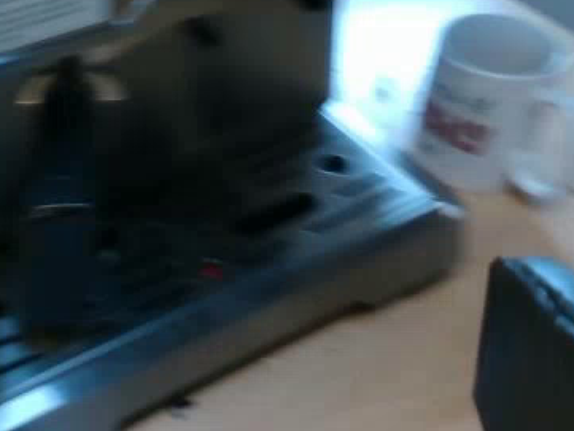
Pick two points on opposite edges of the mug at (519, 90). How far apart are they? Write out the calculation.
Actual span ~ 11.0 cm
Opposite edges: (494, 190), (535, 28)
Span in pixels = sqrt((535 - 494)**2 + (190 - 28)**2) = 167 px
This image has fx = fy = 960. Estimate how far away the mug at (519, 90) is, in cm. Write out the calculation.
Depth = focal length * actual span / span in pixels = 960 * 11.0 / 167 = 63.2 cm
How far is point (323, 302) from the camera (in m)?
0.522
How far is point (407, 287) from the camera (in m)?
0.557
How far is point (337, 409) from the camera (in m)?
0.505
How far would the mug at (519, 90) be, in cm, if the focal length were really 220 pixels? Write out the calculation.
Depth = focal length * actual span / span in pixels = 220 * 11.0 / 167 = 14.5 cm
